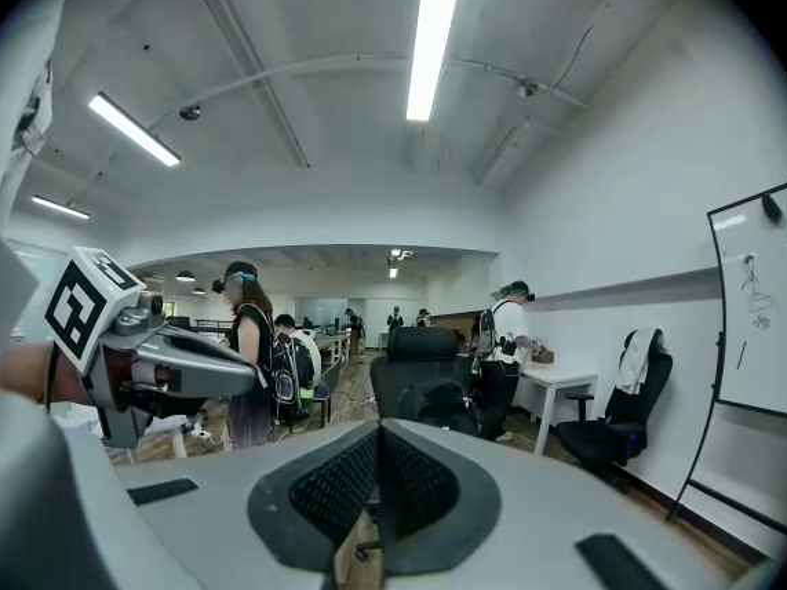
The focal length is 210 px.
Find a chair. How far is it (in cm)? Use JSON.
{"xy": [422, 359], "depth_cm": 103.2}
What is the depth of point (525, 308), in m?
2.35
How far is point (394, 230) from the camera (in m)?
2.56
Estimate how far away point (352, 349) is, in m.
5.33
